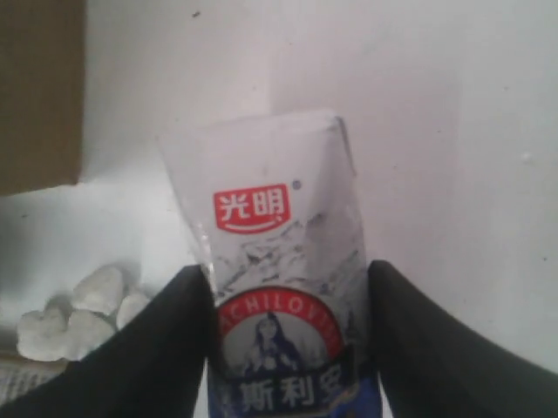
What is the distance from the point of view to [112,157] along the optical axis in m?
0.170

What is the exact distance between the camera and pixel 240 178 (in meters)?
0.097

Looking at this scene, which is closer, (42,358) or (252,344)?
(252,344)

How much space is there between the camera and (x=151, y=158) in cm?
16.8

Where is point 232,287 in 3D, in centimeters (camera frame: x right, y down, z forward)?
(-1.0, 2.1, 9.3)

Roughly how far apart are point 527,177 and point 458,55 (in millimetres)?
50

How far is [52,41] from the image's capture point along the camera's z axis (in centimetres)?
15.8

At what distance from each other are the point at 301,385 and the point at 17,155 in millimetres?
123

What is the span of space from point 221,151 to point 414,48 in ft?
0.298

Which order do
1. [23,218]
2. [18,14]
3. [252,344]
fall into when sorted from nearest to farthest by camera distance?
[252,344] → [18,14] → [23,218]

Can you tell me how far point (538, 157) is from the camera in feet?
0.505

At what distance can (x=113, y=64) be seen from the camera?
0.165 metres

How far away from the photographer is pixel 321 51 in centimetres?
15.6

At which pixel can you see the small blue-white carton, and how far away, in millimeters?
[265,201], 95 millimeters

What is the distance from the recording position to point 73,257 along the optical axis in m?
0.176

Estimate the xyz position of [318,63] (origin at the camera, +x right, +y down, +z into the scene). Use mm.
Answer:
(15, -46, 157)

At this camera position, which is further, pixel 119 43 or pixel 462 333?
pixel 119 43
